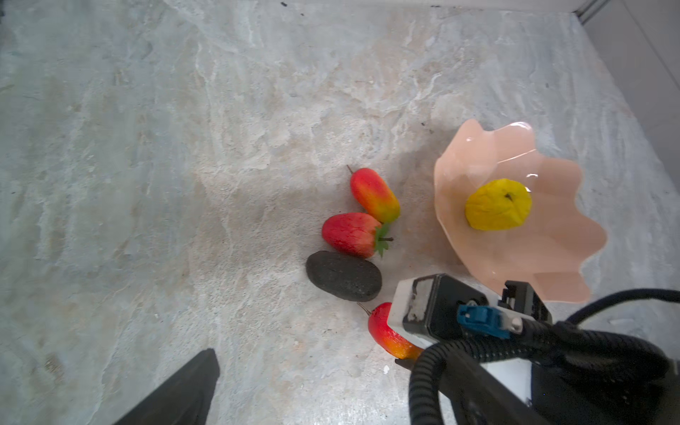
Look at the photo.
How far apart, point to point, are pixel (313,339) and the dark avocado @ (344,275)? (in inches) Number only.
3.0
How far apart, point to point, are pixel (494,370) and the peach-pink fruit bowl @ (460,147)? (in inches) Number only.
12.0
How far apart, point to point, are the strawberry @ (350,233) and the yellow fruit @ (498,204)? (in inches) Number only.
8.2
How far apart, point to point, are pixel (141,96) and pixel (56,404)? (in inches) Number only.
12.9
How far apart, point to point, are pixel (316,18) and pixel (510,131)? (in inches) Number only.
14.4
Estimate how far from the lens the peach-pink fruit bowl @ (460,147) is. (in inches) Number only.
14.2
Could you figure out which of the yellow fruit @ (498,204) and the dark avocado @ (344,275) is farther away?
yellow fruit
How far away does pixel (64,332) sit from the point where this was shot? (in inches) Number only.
9.3
